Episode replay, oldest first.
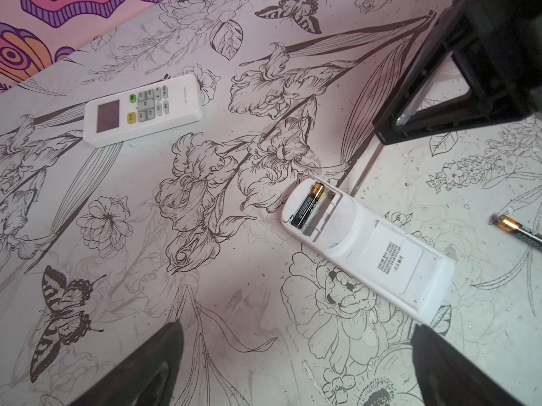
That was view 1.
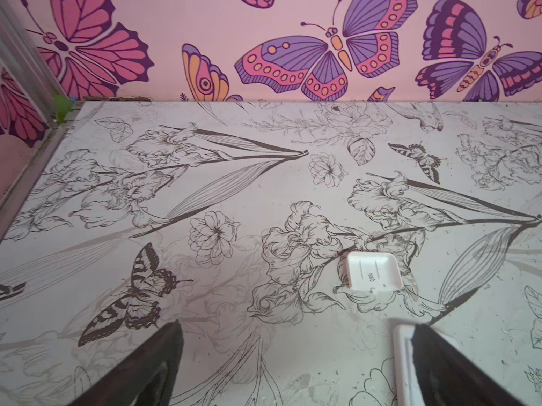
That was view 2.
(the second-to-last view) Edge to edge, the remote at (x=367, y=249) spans 5 centimeters.
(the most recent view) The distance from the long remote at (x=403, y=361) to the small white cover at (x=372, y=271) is 8 centimeters.
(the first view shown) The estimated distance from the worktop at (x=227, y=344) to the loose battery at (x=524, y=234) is 26 centimeters.
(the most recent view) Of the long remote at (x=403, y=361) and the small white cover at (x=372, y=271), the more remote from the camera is the small white cover.
